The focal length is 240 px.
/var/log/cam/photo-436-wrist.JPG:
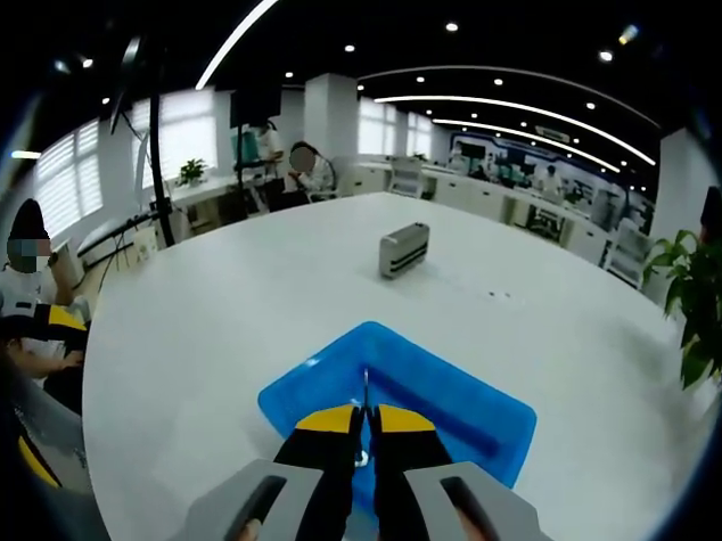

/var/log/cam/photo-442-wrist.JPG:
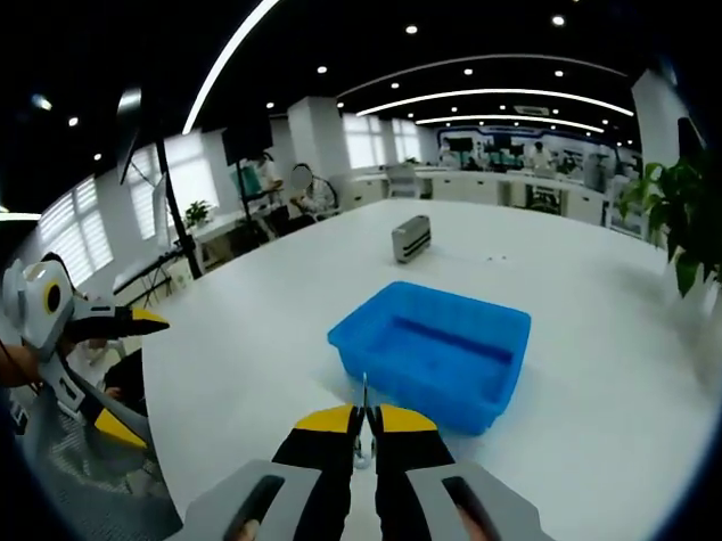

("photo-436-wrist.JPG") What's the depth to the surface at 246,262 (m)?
0.42m.
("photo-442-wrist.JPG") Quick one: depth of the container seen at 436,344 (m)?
0.25m.
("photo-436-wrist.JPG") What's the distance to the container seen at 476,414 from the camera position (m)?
0.15m.
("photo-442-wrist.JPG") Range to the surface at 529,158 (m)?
3.67m.
